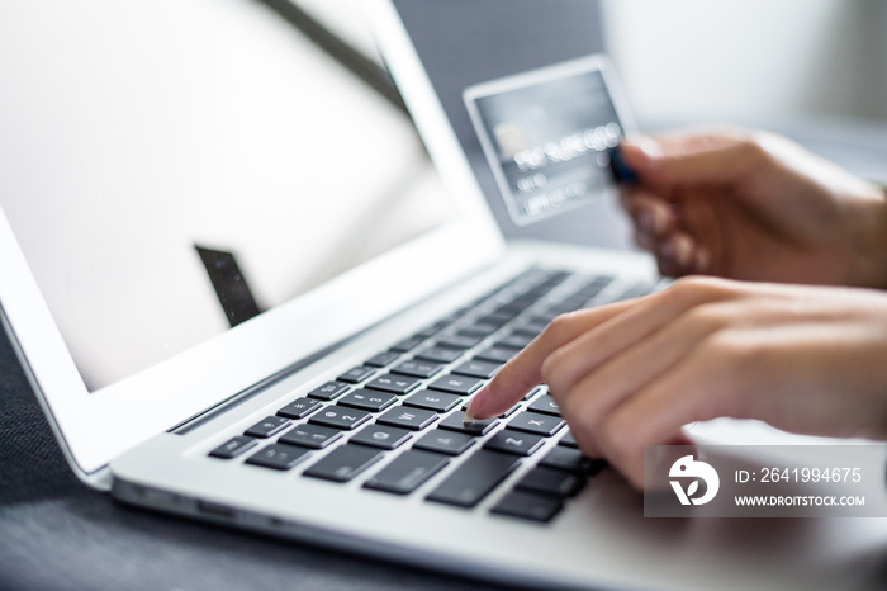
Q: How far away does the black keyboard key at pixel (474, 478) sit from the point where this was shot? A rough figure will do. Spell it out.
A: thirty-three centimetres
